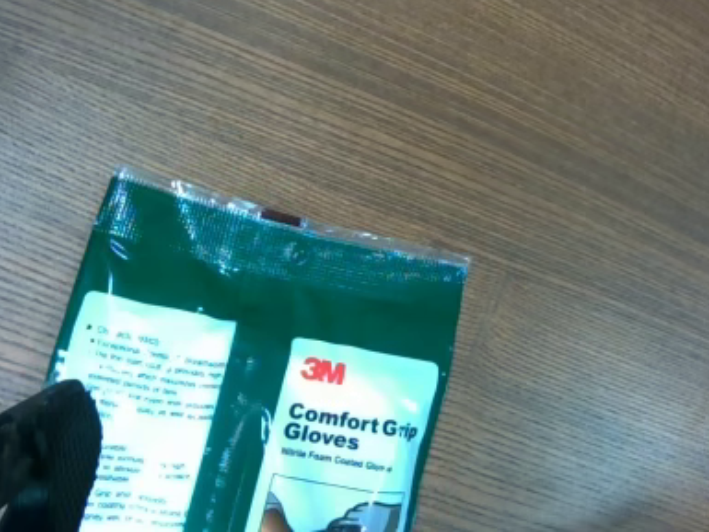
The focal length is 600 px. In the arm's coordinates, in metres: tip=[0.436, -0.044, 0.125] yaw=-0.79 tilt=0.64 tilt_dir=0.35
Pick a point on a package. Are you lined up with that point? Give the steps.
Package: pixel (255, 341)
Going straight down, the gripper lands at: (300, 333)
Error right in the picture ≈ -0.016 m
Error up in the picture ≈ -0.003 m
Picture right, in the arm's axes = (cos(yaw), sin(yaw)) = (cos(-0.79), sin(-0.79)) = (0.704, -0.710)
Picture up, in the arm's axes = (-sin(yaw), cos(yaw)) = (0.710, 0.704)
Move = error right × picture right + error up × picture up = -0.016 × (0.704, -0.710) + (-0.003) × (0.710, 0.704) = (-0.013, 0.009) m
New position = tip + move = (0.436, -0.044) + (-0.013, 0.009) = (0.423, -0.035) m
Length of the move = √((-0.013)² + 0.009²) = 0.016 m
Lined up (within 0.02 m)? 0.016 < 0.02, so yes
